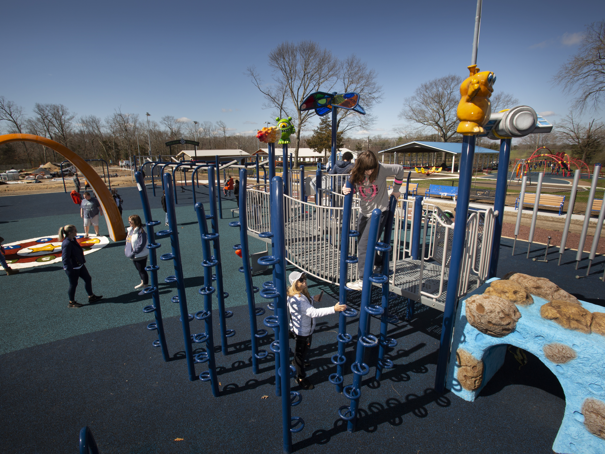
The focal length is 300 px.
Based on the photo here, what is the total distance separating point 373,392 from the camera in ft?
11.3

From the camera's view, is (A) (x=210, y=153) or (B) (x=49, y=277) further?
(A) (x=210, y=153)

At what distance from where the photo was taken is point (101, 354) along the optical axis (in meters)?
4.15

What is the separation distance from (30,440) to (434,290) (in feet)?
15.5

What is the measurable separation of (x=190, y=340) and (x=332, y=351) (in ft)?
6.28

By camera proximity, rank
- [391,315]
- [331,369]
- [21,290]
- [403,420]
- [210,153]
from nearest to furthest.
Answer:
[403,420], [331,369], [391,315], [21,290], [210,153]

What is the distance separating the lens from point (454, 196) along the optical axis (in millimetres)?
16198

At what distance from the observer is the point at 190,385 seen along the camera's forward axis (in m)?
3.58

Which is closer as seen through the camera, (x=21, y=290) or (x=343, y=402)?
(x=343, y=402)

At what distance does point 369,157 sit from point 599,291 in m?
5.85

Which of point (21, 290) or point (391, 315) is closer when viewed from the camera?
point (391, 315)

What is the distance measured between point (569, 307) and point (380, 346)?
1842 mm

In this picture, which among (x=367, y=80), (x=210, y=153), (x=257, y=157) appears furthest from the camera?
(x=210, y=153)

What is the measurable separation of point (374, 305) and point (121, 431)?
2.83m

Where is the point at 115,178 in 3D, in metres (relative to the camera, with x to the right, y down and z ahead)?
(-22.66, -5.91, 35.96)

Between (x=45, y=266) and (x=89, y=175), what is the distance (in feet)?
10.3

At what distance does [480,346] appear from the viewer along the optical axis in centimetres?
316

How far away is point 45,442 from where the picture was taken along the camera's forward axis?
2.86 m

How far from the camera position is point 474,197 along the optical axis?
1744cm

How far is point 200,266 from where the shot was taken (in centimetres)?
756

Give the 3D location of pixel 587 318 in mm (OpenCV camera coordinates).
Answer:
(2586, 831, 2709)

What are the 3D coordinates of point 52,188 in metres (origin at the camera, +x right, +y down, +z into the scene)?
(-22.24, -3.46, 26.38)

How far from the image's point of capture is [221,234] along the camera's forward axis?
1031cm
